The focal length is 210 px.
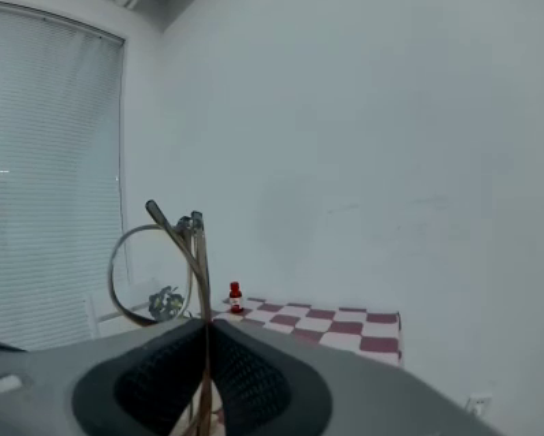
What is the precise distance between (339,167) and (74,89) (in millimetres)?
1230

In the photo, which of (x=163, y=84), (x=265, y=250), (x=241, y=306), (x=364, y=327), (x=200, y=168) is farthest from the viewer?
(x=163, y=84)

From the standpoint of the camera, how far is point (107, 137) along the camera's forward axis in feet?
2.488

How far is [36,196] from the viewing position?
0.462 m

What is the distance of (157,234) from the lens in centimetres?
94.7

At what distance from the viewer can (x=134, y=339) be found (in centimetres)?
6.4

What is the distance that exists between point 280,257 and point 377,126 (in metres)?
0.532

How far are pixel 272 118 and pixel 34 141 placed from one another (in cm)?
99.7

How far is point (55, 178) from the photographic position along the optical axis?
0.536 m

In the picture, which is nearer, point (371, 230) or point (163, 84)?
point (371, 230)

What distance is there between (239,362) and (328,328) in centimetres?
53.5

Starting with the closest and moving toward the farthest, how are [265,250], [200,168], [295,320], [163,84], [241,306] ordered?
[295,320] → [241,306] → [265,250] → [200,168] → [163,84]

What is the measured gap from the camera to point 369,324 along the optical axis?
523 mm

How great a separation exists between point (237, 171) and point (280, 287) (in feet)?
1.588

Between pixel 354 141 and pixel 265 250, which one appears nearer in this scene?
pixel 354 141

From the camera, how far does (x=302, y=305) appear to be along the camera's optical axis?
0.704 m

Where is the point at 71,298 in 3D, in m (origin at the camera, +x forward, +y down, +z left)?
(0.544, 0.342, 0.782)

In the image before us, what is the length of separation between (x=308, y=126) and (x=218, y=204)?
0.475m

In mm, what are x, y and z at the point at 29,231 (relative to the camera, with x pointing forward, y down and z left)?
(428, 53, 886)

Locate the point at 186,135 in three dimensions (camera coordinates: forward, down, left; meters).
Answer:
(0.947, -0.427, 0.417)

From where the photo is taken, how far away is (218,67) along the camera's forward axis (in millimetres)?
859

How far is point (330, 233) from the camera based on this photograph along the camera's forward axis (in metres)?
0.682
